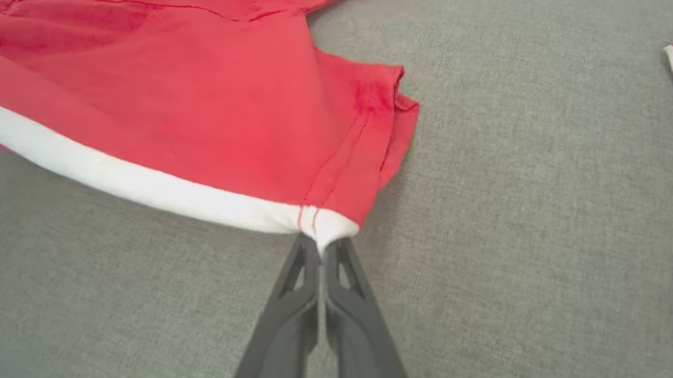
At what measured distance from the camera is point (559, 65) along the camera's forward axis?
22.8cm

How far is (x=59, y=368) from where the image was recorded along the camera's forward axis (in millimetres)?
176

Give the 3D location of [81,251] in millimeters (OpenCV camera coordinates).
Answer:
(-141, 35, 205)

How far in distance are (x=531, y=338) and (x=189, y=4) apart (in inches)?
12.13

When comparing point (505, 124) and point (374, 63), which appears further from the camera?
point (374, 63)

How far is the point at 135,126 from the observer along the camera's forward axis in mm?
218

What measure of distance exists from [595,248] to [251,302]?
0.527 feet

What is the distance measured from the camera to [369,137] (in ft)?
0.656

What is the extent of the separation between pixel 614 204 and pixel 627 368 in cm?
7.5

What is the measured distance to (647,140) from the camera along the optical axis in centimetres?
19.3

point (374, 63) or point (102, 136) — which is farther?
point (374, 63)

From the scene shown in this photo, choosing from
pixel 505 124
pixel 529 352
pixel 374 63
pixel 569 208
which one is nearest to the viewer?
pixel 529 352

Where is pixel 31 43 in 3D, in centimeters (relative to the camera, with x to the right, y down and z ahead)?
(-21.8, -10.4, 27.5)

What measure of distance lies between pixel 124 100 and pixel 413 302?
8.33 inches

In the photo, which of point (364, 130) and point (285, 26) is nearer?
point (364, 130)

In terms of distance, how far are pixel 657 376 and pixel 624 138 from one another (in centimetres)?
11.7

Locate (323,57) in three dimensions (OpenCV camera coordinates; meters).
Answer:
(-0.008, -0.083, 0.249)

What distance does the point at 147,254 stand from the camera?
0.647ft

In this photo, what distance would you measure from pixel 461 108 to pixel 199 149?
0.146 m

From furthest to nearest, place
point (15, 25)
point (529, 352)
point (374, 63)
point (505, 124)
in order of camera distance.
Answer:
1. point (15, 25)
2. point (374, 63)
3. point (505, 124)
4. point (529, 352)

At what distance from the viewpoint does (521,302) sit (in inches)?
6.28

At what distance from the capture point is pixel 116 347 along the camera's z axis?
0.580 feet

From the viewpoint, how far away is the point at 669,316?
149 millimetres
